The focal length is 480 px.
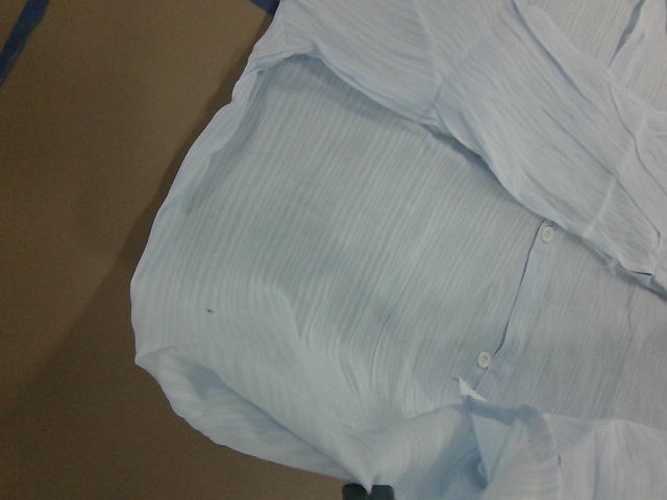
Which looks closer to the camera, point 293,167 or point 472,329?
point 293,167

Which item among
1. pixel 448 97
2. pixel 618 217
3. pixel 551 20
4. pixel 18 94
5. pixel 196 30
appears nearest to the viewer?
pixel 18 94

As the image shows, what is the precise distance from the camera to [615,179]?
0.408 m

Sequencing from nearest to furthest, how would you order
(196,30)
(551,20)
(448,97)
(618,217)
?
(196,30) < (448,97) < (551,20) < (618,217)

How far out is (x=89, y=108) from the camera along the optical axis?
27.1cm

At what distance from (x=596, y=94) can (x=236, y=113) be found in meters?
0.298

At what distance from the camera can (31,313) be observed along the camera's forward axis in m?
0.264

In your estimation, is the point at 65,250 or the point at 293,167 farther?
the point at 293,167

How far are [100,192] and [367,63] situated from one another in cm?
18.8

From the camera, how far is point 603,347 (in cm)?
41.3

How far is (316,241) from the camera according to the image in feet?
1.047

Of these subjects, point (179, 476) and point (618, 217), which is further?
point (618, 217)

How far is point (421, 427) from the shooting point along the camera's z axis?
182 millimetres

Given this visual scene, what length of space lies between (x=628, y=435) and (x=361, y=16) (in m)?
0.293

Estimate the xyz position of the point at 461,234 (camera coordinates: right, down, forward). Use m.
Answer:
(0.094, -0.013, 0.358)

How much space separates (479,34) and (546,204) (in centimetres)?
14.0

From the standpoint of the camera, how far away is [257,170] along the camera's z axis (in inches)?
11.94

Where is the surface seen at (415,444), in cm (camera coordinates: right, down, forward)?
(3.0, 7.0, 17.6)

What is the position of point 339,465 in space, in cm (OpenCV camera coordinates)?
(0.2, 7.2, 16.5)

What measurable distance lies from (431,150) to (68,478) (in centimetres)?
30.7

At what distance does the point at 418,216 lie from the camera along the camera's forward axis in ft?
1.133

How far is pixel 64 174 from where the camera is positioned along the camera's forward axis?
0.267m

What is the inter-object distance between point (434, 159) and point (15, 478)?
0.323 meters
